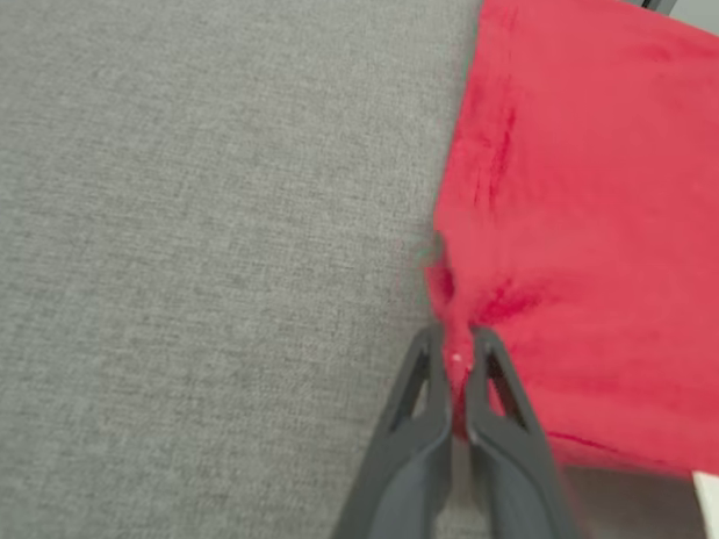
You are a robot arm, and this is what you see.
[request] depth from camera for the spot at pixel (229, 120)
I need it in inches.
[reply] 8.3 in
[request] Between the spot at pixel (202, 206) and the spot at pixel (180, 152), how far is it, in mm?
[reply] 25 mm
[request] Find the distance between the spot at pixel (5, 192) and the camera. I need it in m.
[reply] 0.179 m
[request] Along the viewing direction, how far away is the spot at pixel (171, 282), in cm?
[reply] 16.4 cm
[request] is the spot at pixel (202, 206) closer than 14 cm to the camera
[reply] nope
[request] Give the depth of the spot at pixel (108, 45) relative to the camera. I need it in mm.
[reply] 233 mm
